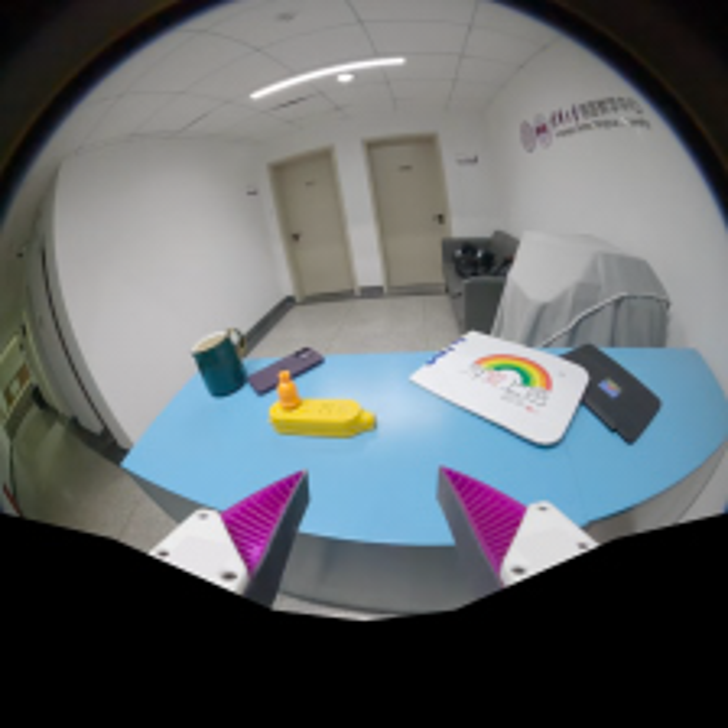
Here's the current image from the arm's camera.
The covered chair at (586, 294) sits 62 cm from the camera.
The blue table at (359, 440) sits 40 cm from the camera.
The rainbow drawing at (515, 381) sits 43 cm from the camera.
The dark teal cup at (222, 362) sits 52 cm from the camera.
